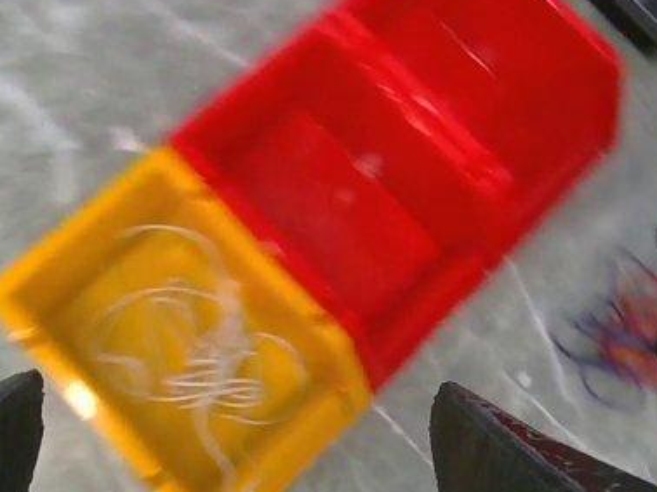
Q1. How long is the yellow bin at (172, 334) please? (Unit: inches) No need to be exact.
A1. 7 inches

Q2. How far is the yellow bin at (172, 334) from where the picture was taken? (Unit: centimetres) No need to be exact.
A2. 41 centimetres

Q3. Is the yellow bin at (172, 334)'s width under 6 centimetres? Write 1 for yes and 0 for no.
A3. 0

